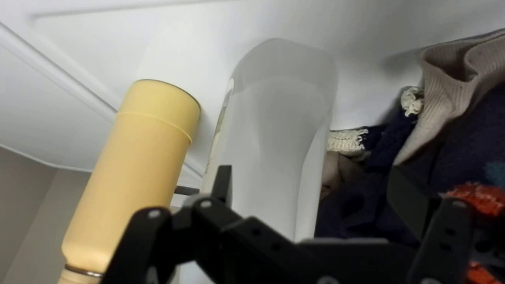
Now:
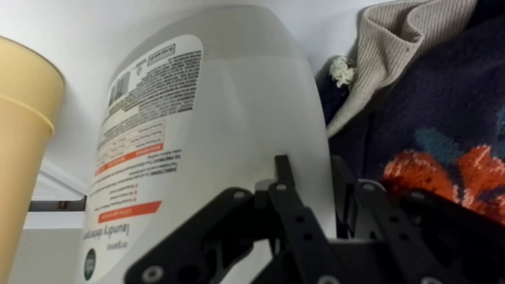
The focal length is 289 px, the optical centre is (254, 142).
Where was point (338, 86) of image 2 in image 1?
[406, 115]
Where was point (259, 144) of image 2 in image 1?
[307, 165]
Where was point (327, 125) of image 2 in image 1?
[399, 150]
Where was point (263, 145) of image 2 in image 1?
[309, 167]
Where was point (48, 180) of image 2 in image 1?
[192, 172]
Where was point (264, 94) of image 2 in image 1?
[314, 127]
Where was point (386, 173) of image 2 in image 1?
hidden
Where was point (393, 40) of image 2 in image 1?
[446, 78]
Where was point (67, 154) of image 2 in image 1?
[202, 155]
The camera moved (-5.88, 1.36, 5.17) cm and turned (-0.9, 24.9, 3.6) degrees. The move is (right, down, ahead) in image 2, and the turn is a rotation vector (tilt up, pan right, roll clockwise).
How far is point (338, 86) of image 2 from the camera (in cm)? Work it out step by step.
Same point in image 1: (406, 115)
Lens distortion: small
Corrected for the turn = (406, 115) rotated by (0.9, -24.9, -3.6) degrees = (267, 109)
Shift in x = 267 - 338 = -71 px
Pixels from centre = 267 - 254 = 13 px
Depth = (focal length * move right - pixels from centre * move ahead) / shift = (289 * (-5.88) - 13 * 5.17) / (-71) = (-1699.32 - 67.21) / (-71) = -1766.53 / (-71) = 24.9 cm
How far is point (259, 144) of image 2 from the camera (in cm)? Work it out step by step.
Same point in image 1: (307, 165)
Lens distortion: small
Corrected for the turn = (307, 165) rotated by (0.9, -24.9, -3.6) degrees = (181, 161)
Shift in x = 181 - 259 = -78 px
Pixels from centre = 181 - 254 = -73 px
Depth = (focal length * move right - pixels from centre * move ahead) / shift = (289 * (-5.88) - (-73) * 5.17) / (-78) = (-1699.32 - (-377.41)) / (-78) = -1321.91 / (-78) = 16.9 cm
